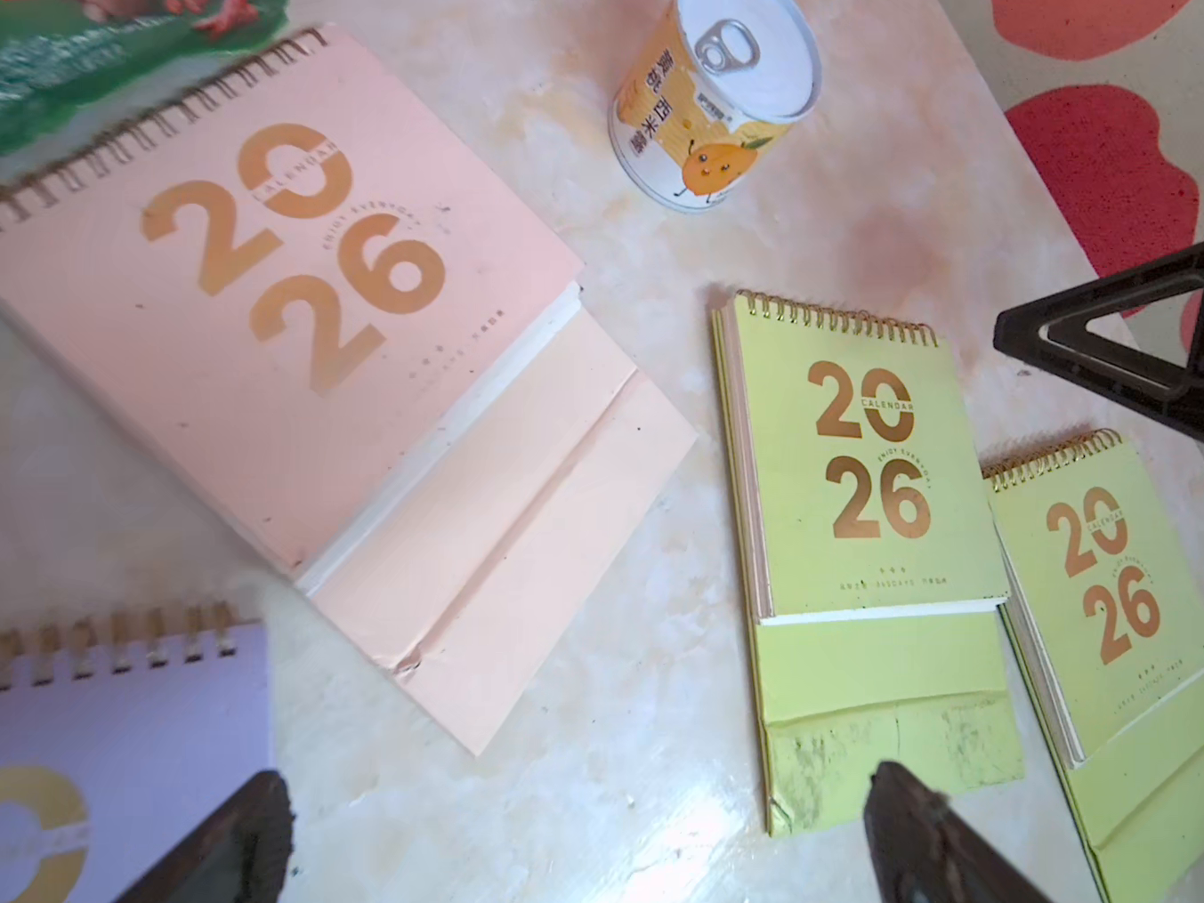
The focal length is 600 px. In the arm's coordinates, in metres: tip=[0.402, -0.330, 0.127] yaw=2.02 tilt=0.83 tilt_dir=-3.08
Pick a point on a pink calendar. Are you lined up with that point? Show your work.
Pink calendar: at (280, 321)
Going straight down, the gripper lands at: (436, 715)
Gap right in the picture ~ -0.060 m
Gap up in the picture ~ 0.117 m
Picture right, in the arm's axes = (cos(yaw), sin(yaw)) = (cos(2.02), sin(2.02)) = (-0.434, 0.901)
Picture up, in the arm's axes = (-sin(yaw), cos(yaw)) = (-0.901, -0.434)
Move = gap right * picture right + gap up * picture up = -0.060 * (-0.434, 0.901) + 0.117 * (-0.901, -0.434) = (-0.079, -0.105) m
Goal = tip + move = (0.402, -0.330) + (-0.079, -0.105) = (0.323, -0.435) m
Distance to move = sqrt((-0.079)**2 + (-0.105)**2) = 0.131 m
Lined up (within 0.02 m)? 0.131 >= 0.02, so no
